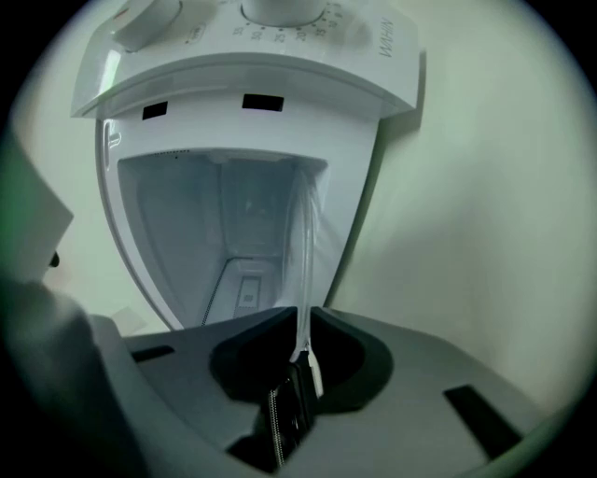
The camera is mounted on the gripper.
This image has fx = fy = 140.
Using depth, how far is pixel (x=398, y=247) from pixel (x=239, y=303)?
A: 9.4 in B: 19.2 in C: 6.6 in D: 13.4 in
D
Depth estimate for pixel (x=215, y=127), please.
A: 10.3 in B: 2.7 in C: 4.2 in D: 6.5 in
B
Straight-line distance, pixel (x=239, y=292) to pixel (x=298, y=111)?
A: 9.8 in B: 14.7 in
B
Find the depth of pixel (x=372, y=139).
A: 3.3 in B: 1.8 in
A
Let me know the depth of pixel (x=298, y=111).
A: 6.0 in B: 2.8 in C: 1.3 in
B
